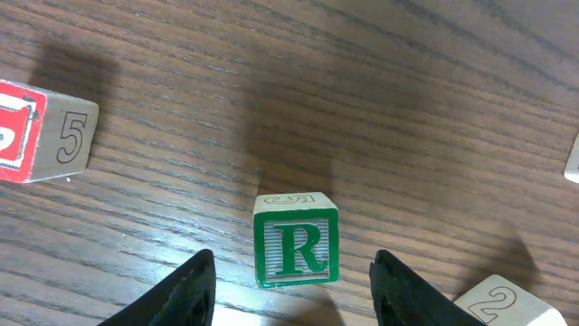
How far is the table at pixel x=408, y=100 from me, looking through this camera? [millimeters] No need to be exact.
133
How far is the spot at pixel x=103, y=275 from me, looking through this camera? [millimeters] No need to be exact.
127
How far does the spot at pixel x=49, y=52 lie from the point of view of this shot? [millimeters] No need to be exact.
119
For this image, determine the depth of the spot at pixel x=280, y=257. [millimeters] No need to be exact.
101
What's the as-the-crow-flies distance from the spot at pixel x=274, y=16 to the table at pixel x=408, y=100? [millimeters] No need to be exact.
70
